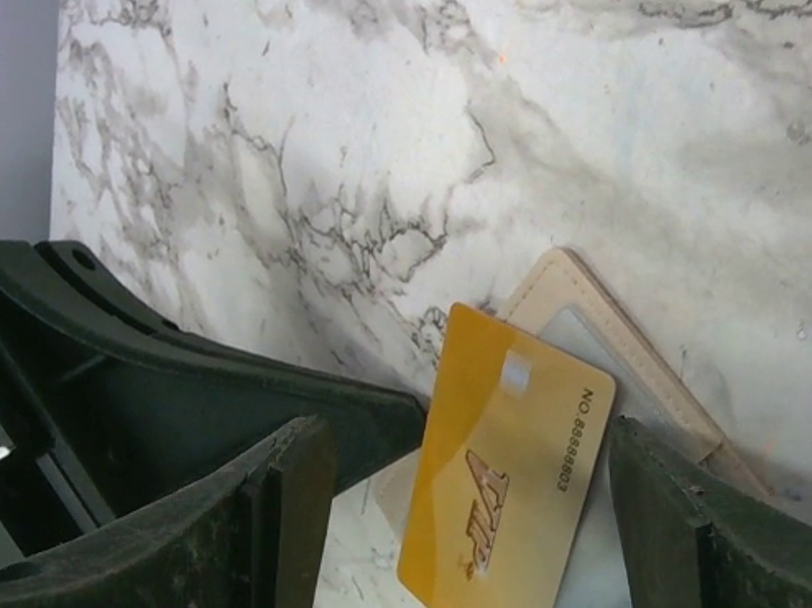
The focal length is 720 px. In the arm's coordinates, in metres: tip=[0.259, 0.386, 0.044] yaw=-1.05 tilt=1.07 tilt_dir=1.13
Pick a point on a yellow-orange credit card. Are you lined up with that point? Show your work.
Yellow-orange credit card: pixel (521, 400)
Where the gripper would land if lowered straight down: (554, 417)
Gap right in the picture ~ -0.011 m
Gap up in the picture ~ 0.004 m
Picture right, in the arm's axes = (cos(yaw), sin(yaw)) = (cos(-1.05), sin(-1.05)) = (0.498, -0.867)
Picture up, in the arm's axes = (-sin(yaw), cos(yaw)) = (0.867, 0.498)
Move = gap right * picture right + gap up * picture up = -0.011 * (0.498, -0.867) + 0.004 * (0.867, 0.498) = (-0.002, 0.012) m
New position = tip + move = (0.259, 0.386) + (-0.002, 0.012) = (0.257, 0.398) m
Length of the move = sqrt((-0.002)**2 + 0.012**2) = 0.012 m
Lined up (within 0.02 m)? 0.012 < 0.02, so yes
